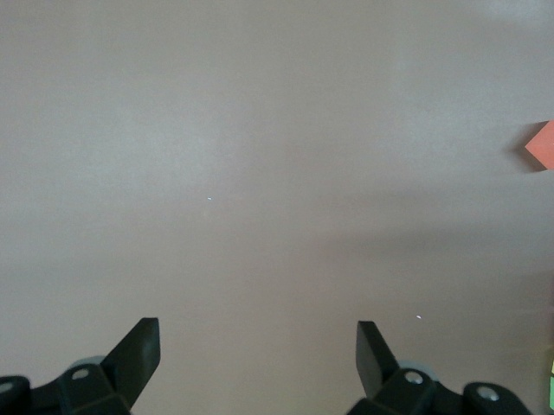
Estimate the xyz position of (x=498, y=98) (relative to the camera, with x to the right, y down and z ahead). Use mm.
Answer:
(371, -191, 565)

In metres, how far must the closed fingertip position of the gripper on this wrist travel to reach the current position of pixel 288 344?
0.50

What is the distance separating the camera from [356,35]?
0.56 m

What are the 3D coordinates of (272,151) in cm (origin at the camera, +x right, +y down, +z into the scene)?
(-1.3, -10.3, 58.1)

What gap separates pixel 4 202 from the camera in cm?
59.9

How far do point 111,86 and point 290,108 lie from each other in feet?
1.02

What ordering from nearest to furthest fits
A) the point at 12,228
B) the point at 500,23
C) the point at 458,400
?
the point at 458,400 → the point at 500,23 → the point at 12,228

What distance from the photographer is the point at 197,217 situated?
1.961 feet

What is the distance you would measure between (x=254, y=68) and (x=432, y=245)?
43.8 centimetres

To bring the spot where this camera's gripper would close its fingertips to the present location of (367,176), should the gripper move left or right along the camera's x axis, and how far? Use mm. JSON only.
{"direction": "right", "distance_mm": 163}

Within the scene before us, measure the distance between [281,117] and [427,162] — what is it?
10.38 inches

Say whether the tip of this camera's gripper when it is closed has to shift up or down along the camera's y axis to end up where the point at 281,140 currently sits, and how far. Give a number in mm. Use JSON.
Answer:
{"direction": "up", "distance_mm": 184}

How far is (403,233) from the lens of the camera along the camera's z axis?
596 millimetres

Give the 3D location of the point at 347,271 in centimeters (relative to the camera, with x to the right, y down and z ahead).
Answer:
(12.2, 10.8, 60.6)

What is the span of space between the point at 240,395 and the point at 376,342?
1.986ft

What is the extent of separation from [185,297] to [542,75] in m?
0.73

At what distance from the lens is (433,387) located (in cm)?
10.0

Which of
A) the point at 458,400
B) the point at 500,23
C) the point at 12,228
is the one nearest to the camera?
the point at 458,400

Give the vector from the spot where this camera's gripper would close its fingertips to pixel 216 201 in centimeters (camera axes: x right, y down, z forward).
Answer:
(-10.1, -7.9, 42.9)

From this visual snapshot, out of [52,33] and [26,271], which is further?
[26,271]

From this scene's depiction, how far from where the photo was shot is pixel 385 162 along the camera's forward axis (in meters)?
0.58

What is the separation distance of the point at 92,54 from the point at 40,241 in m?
0.35

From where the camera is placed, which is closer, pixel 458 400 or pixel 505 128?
pixel 458 400

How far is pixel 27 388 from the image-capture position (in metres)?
0.10

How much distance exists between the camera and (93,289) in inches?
24.32

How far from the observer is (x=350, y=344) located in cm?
62.4
